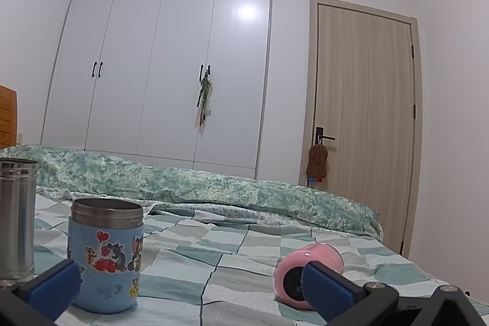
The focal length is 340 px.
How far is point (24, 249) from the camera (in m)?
0.37
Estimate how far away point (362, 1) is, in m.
2.19
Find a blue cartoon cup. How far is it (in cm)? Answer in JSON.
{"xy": [106, 227], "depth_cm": 31.8}
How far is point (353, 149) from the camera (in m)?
2.21
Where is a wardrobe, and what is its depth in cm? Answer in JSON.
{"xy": [157, 17], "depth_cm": 246.0}
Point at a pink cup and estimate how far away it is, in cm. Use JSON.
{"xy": [288, 272], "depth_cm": 41.1}
